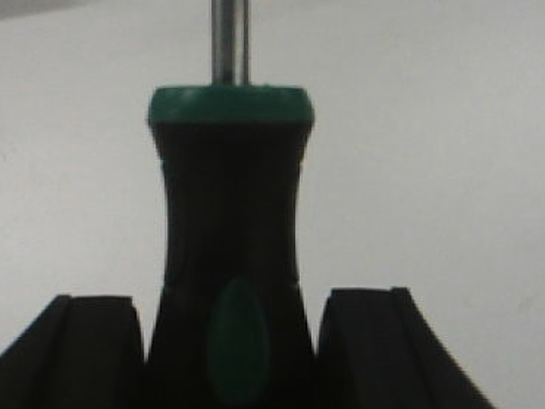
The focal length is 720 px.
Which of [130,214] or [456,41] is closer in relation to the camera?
[130,214]

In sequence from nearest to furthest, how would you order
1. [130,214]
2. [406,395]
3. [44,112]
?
1. [406,395]
2. [130,214]
3. [44,112]

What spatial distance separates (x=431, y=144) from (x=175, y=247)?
423 mm

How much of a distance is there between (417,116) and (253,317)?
1.431 ft

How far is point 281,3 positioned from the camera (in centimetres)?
57.3

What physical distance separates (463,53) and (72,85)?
29.4 centimetres

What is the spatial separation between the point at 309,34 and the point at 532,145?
0.18m

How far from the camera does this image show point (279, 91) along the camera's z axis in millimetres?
104

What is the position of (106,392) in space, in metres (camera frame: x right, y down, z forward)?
(-0.020, 0.022, 0.086)

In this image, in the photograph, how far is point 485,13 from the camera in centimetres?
55.9

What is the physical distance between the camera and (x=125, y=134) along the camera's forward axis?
20.51 inches

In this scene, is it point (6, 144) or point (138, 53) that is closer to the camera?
point (6, 144)

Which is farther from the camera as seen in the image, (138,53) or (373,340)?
(138,53)

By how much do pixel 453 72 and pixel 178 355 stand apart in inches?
18.57

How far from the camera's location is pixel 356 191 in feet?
1.61

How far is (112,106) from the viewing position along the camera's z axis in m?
0.53

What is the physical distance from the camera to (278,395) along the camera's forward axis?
0.10 metres

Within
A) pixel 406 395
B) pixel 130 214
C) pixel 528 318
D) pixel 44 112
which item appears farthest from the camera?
pixel 44 112

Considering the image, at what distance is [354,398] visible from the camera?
0.09 meters

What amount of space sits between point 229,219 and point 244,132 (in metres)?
0.01

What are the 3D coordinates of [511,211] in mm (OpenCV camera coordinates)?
(153, 4, 479)

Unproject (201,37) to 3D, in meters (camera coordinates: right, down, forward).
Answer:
(-0.055, -0.131, 0.558)

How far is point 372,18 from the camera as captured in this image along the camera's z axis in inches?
22.10
